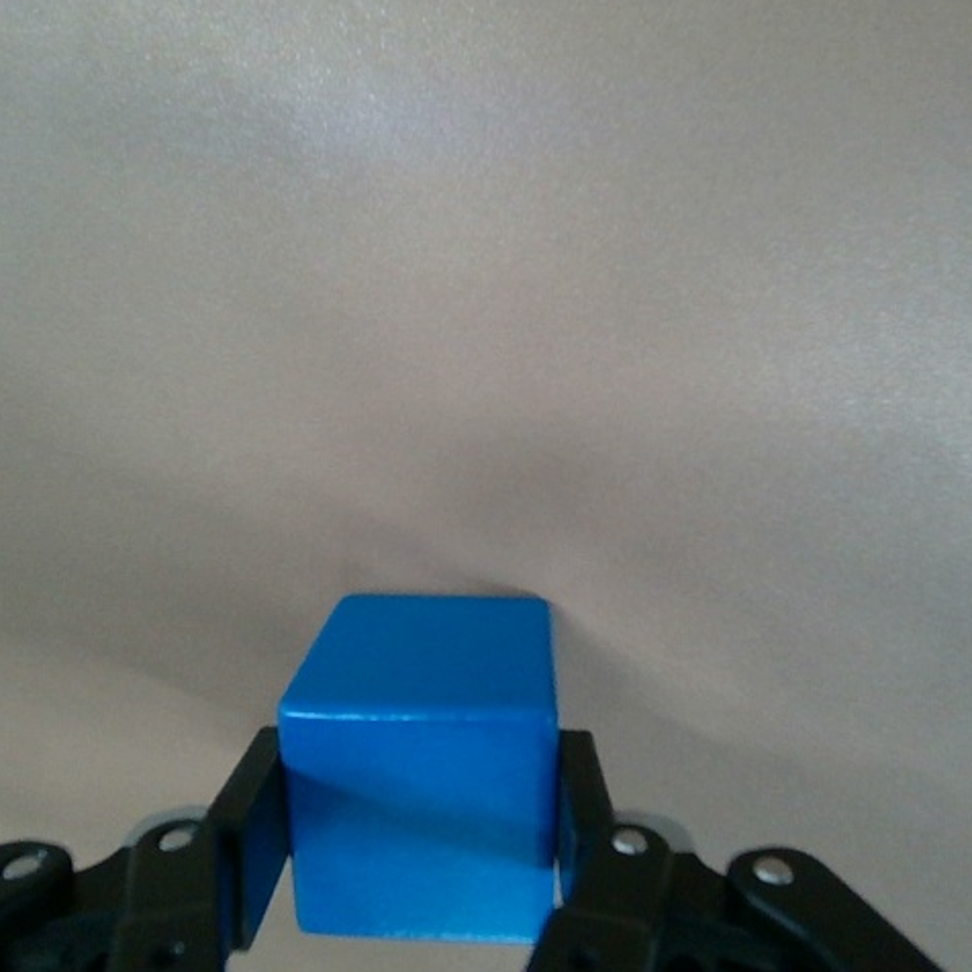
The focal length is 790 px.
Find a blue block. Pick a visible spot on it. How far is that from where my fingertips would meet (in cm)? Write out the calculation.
Where the fingertips would meet: at (431, 774), depth ≈ 16.4 cm
Blue block: at (417, 713), depth ≈ 13.6 cm
Ahead = object depth - fingertip depth = 13.6 - 16.4 = -2.8 cm
Right of the fingertips ≈ 0.0 cm
Down from the fingertips ≈ -2.1 cm
Distance = sqrt(ahead^2 + right^2 + down^2) = sqrt((-2.8)^2 + 0.0^2 + (-2.1)^2) = 3.5 cm
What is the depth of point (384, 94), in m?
0.153
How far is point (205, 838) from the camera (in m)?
0.115
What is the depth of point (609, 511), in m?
0.173
